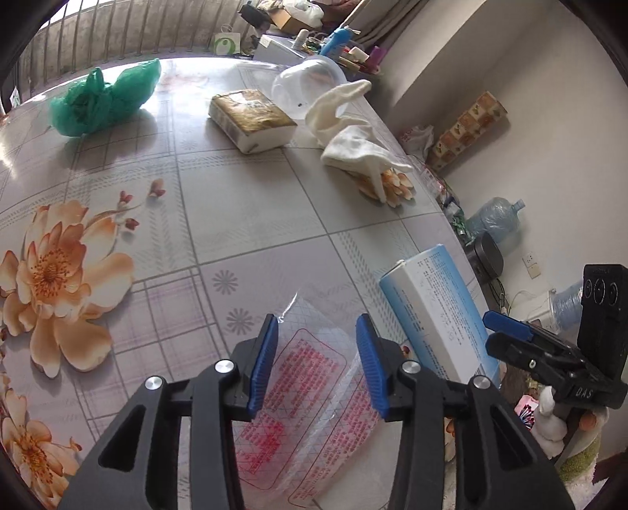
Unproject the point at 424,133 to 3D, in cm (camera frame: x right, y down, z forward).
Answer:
(68.8, -81.4, 123.5)

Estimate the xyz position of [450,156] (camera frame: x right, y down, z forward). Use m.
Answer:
(0.928, -0.732, 1.333)

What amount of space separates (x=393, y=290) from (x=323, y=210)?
84mm

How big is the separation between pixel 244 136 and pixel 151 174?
0.078m

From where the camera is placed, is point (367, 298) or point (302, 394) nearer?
point (302, 394)

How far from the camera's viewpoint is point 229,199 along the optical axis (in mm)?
159

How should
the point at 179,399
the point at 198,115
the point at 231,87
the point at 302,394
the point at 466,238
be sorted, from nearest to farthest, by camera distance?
the point at 179,399 → the point at 302,394 → the point at 198,115 → the point at 231,87 → the point at 466,238

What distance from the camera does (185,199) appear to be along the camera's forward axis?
0.143 metres

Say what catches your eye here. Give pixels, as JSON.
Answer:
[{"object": "clear plastic wrapper", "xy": [309, 396]}]

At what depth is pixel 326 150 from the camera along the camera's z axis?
7.90 inches

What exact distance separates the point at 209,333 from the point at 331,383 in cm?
7.4

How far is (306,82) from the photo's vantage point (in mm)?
196

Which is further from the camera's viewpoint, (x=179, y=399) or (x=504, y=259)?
(x=504, y=259)

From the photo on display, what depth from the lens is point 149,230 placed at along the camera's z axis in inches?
4.86

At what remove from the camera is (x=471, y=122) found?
1.047 meters

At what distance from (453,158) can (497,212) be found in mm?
504

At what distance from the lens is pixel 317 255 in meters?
0.170

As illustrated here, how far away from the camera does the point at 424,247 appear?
235 mm
